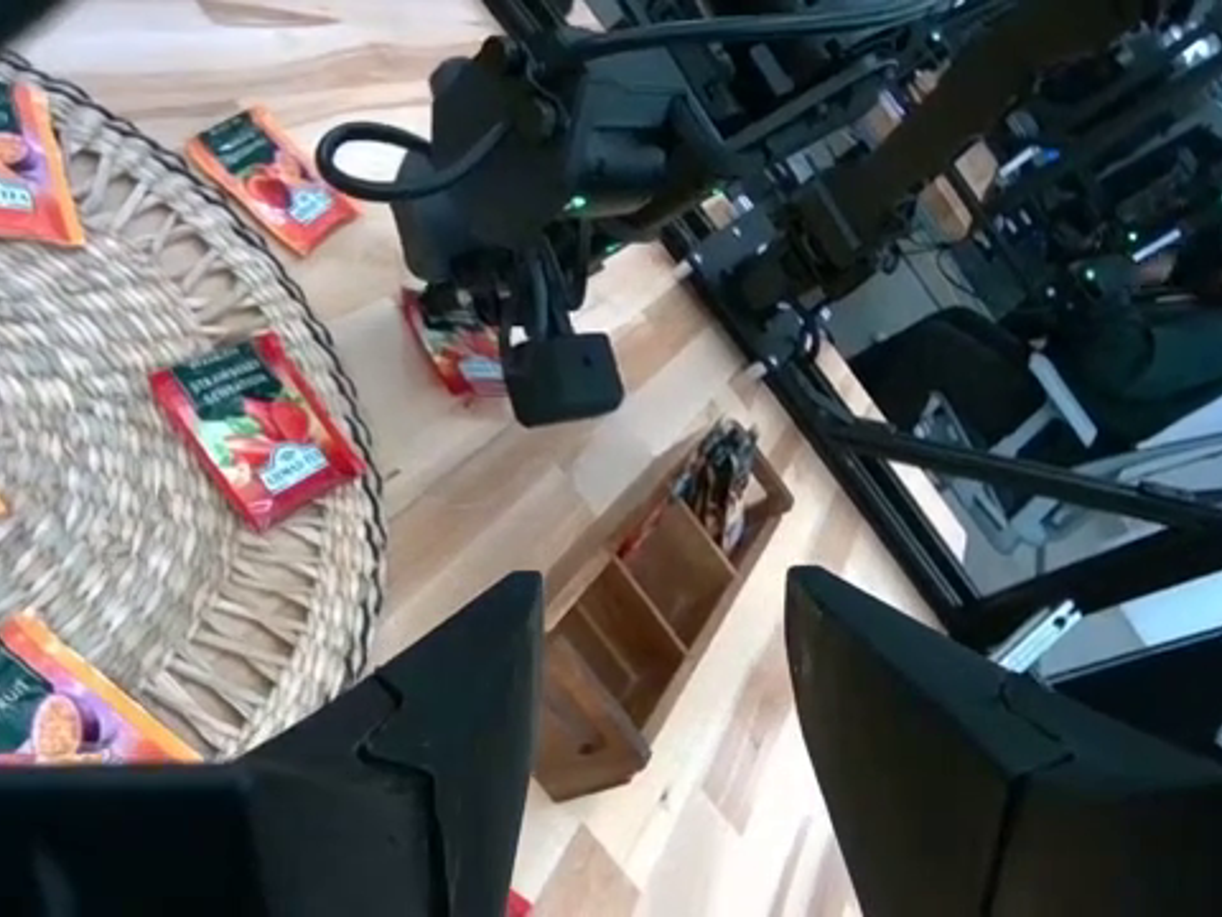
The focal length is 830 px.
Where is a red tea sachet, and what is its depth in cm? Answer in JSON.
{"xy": [243, 406], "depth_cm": 34.2}
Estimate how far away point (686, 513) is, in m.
0.467
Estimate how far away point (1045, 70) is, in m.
0.453
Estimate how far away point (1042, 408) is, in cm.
174.0
